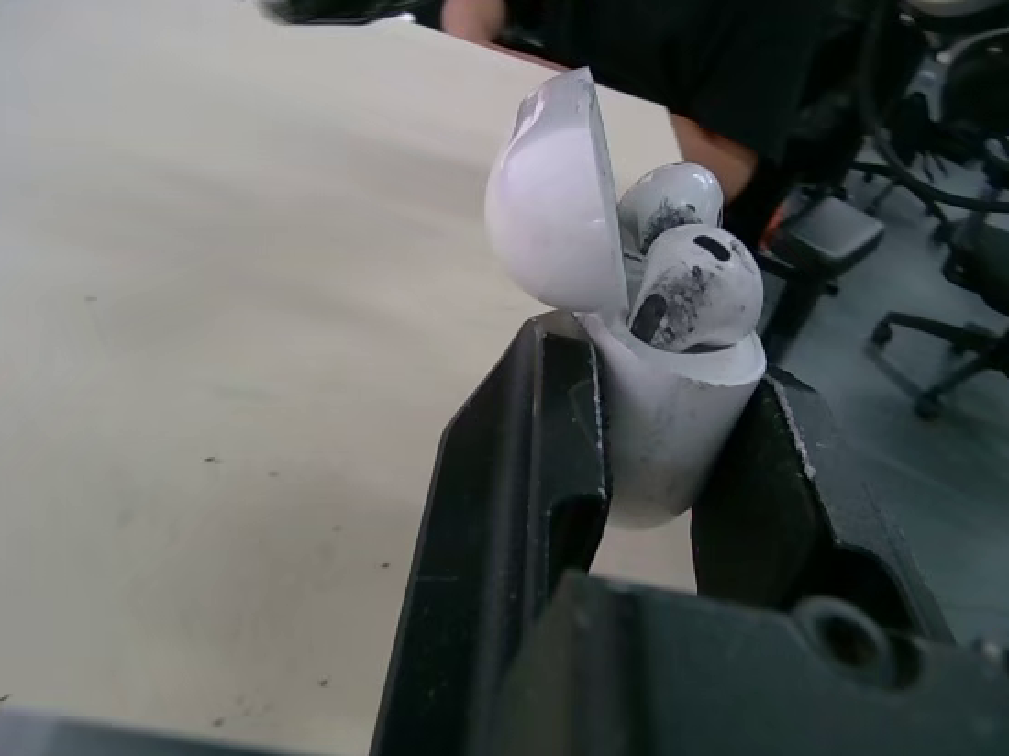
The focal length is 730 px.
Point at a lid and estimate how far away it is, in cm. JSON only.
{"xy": [551, 206], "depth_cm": 6.9}
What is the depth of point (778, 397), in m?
0.074
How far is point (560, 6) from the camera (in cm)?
88.6
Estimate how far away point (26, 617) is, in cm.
15.6
